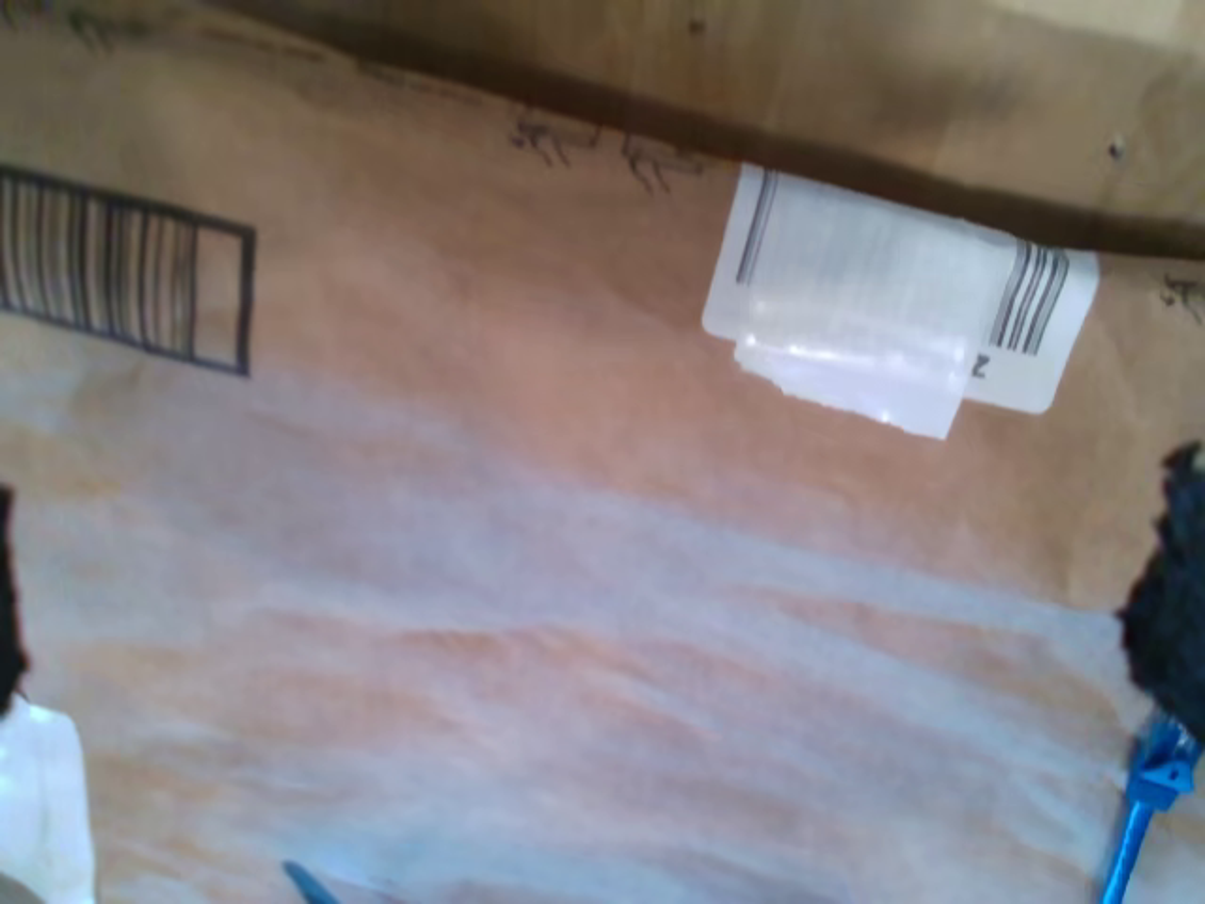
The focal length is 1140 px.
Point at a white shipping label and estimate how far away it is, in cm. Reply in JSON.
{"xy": [897, 300], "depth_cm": 24.2}
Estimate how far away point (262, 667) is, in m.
0.372
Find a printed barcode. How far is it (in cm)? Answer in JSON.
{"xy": [125, 264], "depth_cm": 27.5}
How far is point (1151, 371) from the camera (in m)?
0.244
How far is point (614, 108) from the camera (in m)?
0.321
